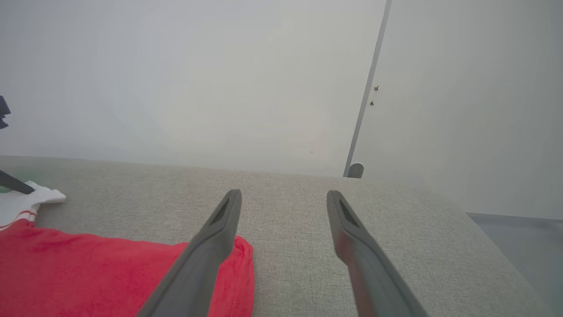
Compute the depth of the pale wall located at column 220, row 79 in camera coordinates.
about 49.9 centimeters
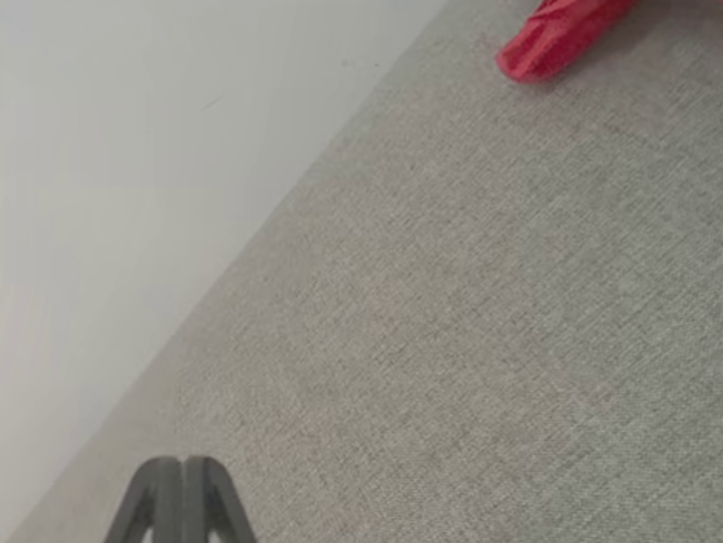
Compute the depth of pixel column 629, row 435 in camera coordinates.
about 18.8 centimeters
